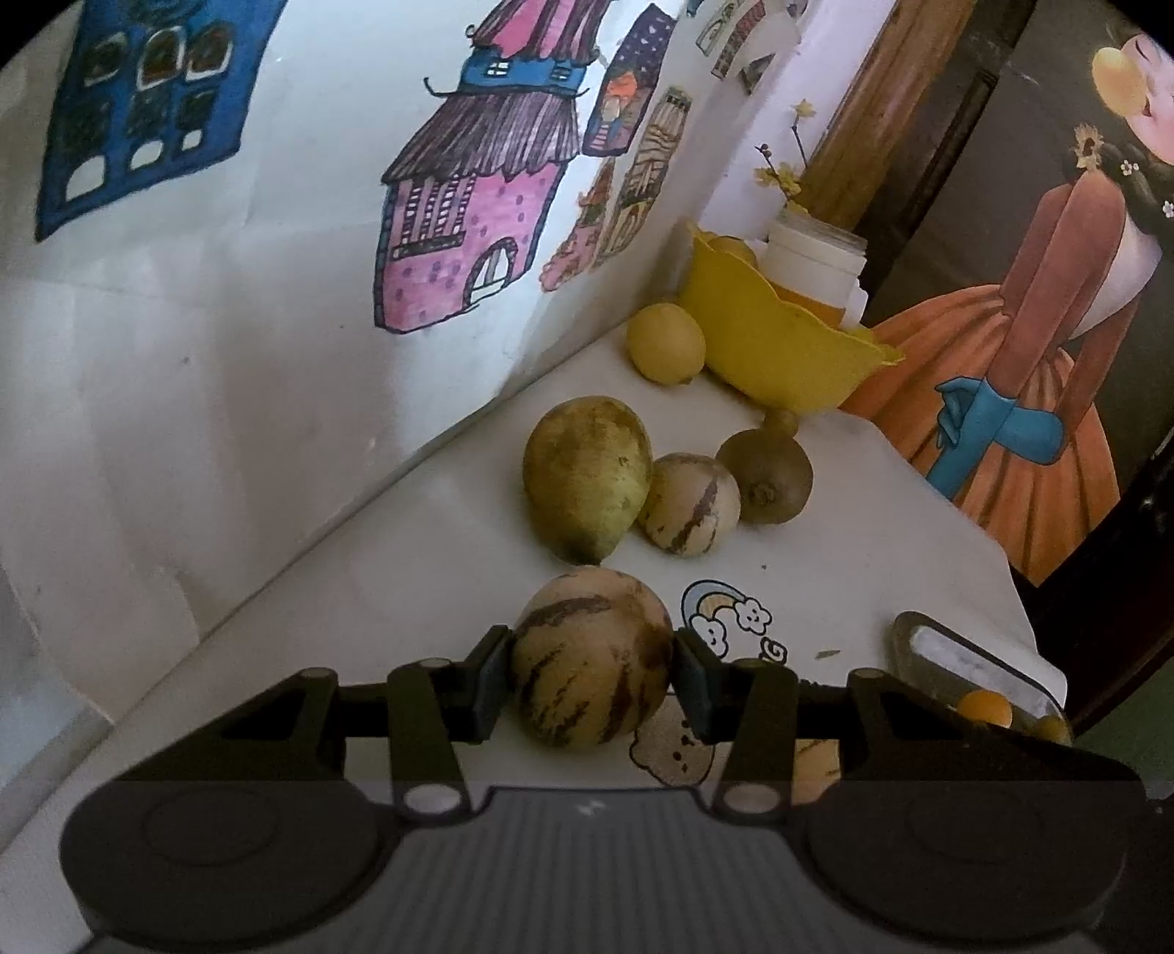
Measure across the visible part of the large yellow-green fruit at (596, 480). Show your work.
Real size ≈ 4.8 cm
Opposite edges: (523, 480), (650, 480)
Apparent size = 650 − 523 = 127 px
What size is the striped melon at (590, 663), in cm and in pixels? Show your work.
Real size ≈ 5.1 cm
Opposite edges: (582, 747), (600, 567)
Apparent size = √((600 − 582)² + (747 − 567)²) = 181 px
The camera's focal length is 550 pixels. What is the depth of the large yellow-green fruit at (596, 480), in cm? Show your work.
Depth = focal length × real size ÷ apparent size = 550 × 4.8 ÷ 127 = 20.8 cm
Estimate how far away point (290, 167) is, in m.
0.071
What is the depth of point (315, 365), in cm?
10.7
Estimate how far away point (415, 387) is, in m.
0.154
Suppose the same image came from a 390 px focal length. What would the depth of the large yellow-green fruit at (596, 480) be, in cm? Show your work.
Depth = focal length × real size ÷ apparent size = 390 × 4.8 ÷ 127 = 14.7 cm
